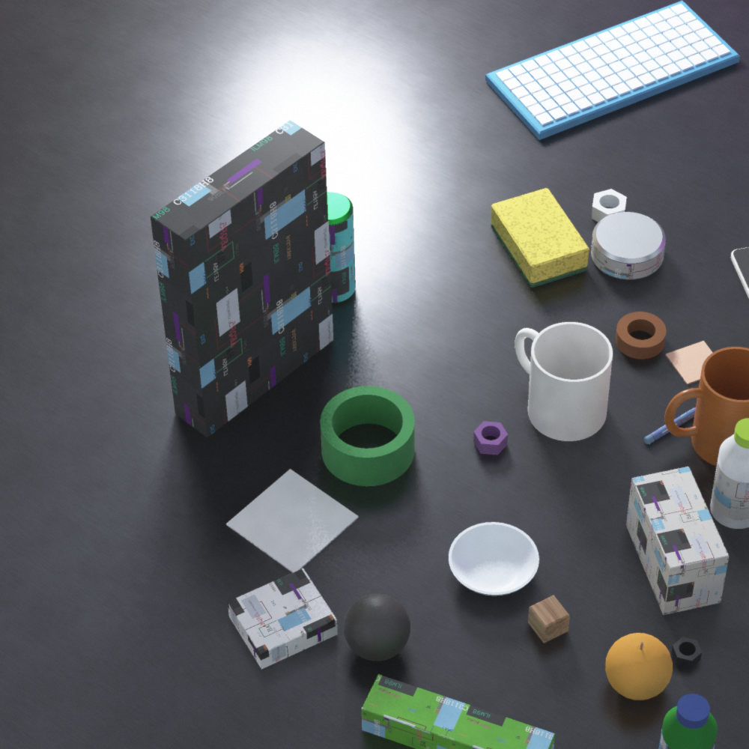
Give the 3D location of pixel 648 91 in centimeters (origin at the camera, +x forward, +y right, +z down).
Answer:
(270.1, 34.4, -35.6)

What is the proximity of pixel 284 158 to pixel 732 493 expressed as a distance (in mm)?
576

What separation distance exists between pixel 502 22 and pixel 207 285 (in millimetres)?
801

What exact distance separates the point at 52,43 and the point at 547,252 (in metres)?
0.76

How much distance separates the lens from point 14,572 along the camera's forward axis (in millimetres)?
2227

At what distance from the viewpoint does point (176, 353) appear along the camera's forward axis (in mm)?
2279

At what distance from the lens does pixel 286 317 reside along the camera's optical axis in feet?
7.67

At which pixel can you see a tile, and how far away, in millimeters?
(292, 520), 2264 millimeters

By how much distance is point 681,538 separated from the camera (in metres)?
2.14

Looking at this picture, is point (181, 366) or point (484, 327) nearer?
point (181, 366)

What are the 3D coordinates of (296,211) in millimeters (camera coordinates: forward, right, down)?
(2243, -81, -170)

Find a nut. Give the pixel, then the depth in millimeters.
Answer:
(607, 201), 2572 millimeters

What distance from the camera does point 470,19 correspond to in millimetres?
2820

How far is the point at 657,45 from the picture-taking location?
2.76m

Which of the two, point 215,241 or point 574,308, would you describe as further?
point 574,308

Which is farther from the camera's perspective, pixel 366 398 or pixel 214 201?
pixel 366 398

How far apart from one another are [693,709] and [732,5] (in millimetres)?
1181

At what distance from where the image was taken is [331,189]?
2.61m

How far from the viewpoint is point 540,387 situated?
229.5 centimetres
